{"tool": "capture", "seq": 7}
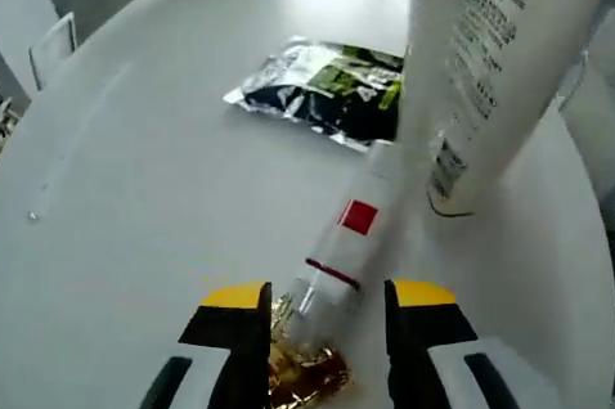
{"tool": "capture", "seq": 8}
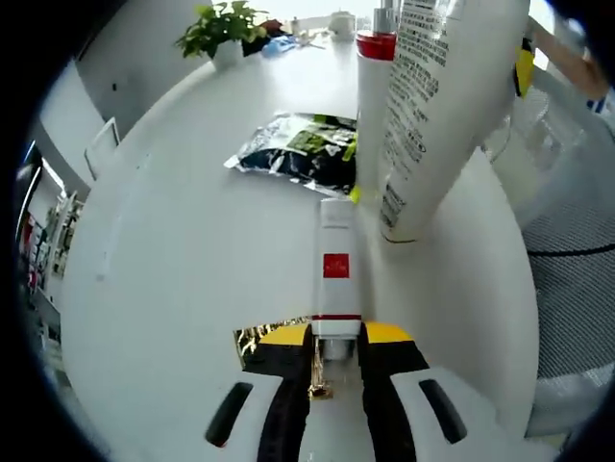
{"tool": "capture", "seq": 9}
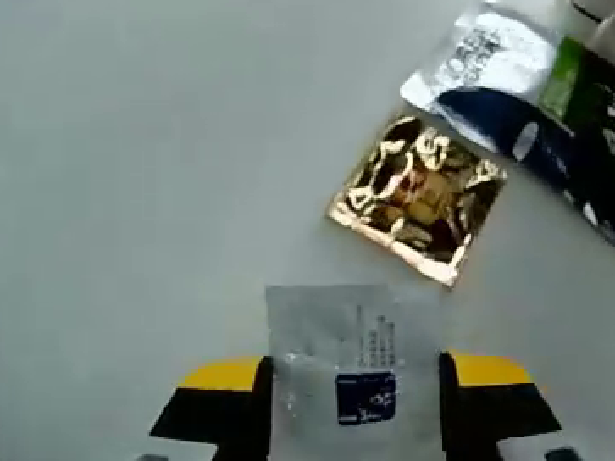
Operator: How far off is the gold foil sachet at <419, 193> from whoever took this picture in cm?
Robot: Close to 15.7 cm.
